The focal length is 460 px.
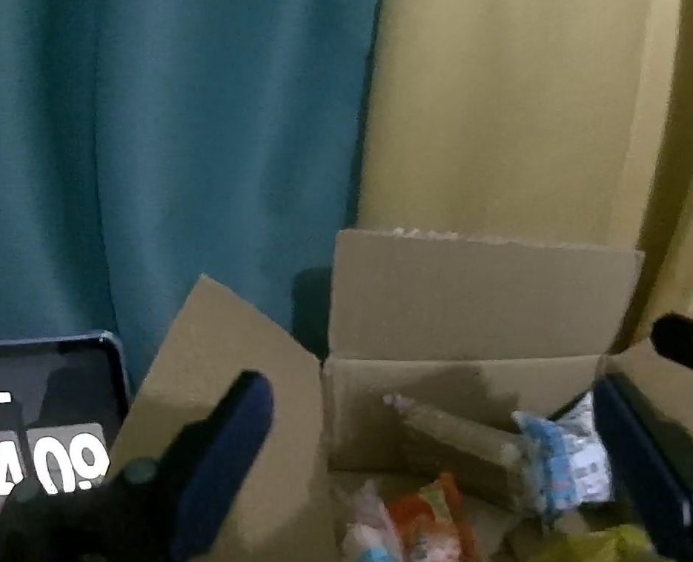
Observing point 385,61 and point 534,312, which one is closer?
point 385,61

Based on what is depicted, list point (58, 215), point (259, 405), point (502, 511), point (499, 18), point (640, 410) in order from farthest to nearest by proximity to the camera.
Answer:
point (502, 511) → point (58, 215) → point (499, 18) → point (259, 405) → point (640, 410)

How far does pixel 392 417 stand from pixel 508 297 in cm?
14.4

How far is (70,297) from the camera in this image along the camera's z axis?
1.008 ft

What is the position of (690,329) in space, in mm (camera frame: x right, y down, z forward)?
(123, 20, 130)

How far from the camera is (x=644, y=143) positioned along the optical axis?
321 mm

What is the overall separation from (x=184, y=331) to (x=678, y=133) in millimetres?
433

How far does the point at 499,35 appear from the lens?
0.833ft

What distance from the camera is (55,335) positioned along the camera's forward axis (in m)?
0.314

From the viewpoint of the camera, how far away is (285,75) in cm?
30.3

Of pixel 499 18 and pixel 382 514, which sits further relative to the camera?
pixel 382 514

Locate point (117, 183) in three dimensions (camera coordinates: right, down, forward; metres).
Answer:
(-0.139, -0.055, 0.242)

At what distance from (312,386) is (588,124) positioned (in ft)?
0.886

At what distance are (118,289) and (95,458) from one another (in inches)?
4.66

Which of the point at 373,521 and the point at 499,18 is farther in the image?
the point at 373,521

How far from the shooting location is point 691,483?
59mm

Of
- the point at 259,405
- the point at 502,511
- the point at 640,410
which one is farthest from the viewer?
the point at 502,511

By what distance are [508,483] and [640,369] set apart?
6.64 inches

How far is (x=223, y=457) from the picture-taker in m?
0.094

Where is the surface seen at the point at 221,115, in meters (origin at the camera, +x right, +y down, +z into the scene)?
(-0.087, -0.108, 0.282)

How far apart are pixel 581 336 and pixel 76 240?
41.9 centimetres

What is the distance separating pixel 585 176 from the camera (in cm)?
29.2

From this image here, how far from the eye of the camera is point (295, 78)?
0.307 meters
